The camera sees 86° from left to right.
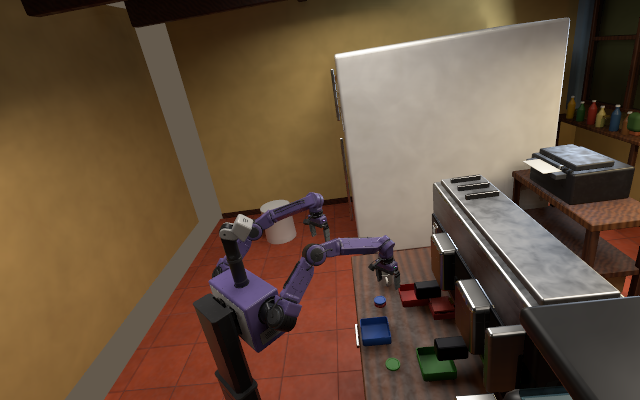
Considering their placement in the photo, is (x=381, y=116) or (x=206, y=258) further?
(x=206, y=258)

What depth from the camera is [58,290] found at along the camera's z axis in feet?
9.116

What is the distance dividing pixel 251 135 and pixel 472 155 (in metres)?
2.931

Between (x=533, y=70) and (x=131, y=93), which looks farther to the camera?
(x=131, y=93)

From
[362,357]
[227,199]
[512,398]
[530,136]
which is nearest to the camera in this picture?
[512,398]

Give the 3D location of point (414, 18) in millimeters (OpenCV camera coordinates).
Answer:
(1164, -2236, 4252)

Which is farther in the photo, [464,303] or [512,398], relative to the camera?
[464,303]

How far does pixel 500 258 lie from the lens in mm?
1144

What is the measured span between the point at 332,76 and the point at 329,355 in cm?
240.2

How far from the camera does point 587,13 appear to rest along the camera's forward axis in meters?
3.959

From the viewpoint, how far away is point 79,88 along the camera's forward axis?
3.296 metres

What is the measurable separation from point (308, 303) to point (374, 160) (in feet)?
5.035

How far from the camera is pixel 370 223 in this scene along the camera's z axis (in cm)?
372.5

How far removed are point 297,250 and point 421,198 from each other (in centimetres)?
159.7

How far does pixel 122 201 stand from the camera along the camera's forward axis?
3.702 m

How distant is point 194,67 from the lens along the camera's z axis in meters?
4.550

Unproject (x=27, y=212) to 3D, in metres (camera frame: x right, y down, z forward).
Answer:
(-2.204, 0.094, 2.601)

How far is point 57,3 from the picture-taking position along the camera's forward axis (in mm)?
2369

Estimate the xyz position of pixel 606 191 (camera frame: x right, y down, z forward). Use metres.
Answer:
(2.165, -0.064, 2.609)

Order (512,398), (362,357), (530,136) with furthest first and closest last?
(530,136), (362,357), (512,398)

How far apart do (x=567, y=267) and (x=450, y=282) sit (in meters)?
0.591

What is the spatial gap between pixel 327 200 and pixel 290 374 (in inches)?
117.51

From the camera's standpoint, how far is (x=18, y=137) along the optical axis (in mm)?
2609
